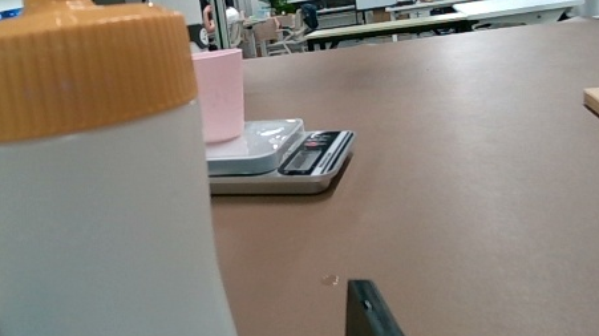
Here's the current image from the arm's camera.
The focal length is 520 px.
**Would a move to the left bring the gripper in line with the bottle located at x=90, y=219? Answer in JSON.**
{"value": true}

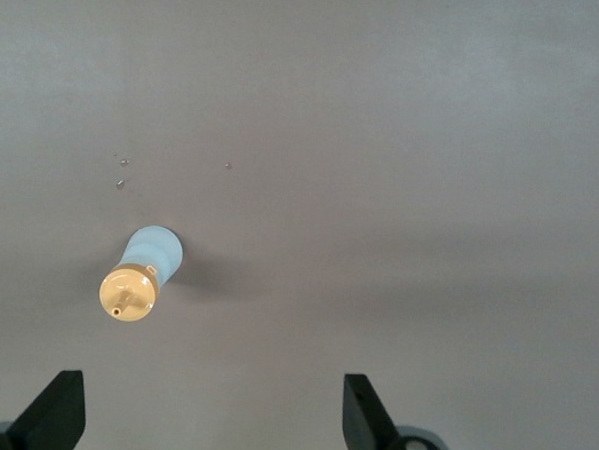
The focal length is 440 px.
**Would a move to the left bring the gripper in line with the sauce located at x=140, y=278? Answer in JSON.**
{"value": true}

